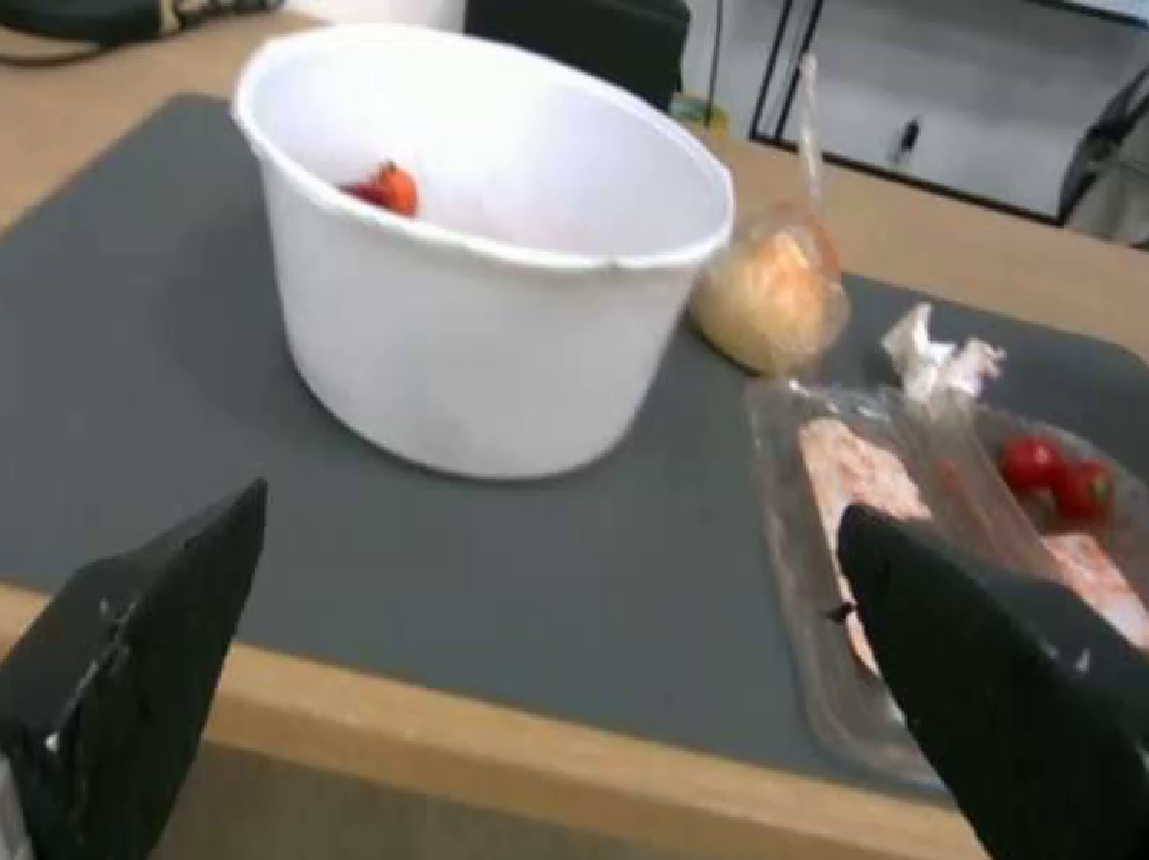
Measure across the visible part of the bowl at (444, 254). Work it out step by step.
True size ≈ 20.8 cm
Endpoints: (368, 441), (527, 52)
Size in pixels = √((527 − 368)² + (441 − 52)²) = 420 px
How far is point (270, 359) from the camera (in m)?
0.34
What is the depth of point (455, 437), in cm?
29.1
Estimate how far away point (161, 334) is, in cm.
33.5
